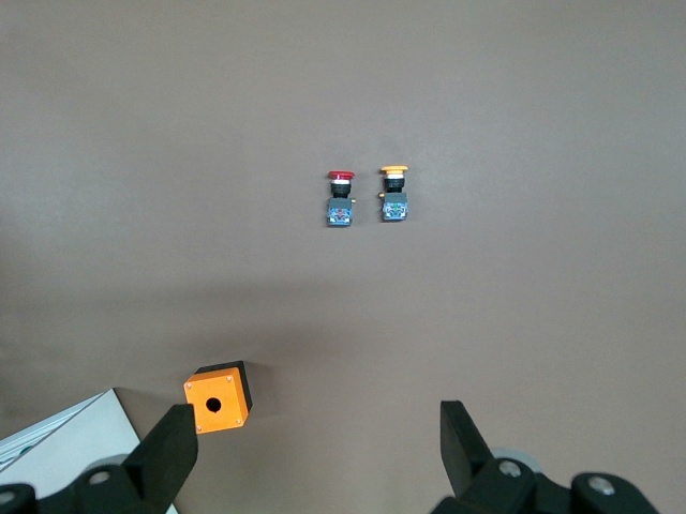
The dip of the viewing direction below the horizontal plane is 84 deg.
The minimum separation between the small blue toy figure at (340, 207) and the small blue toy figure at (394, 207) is 3.7 centimeters.
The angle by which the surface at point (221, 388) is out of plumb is 88 deg.
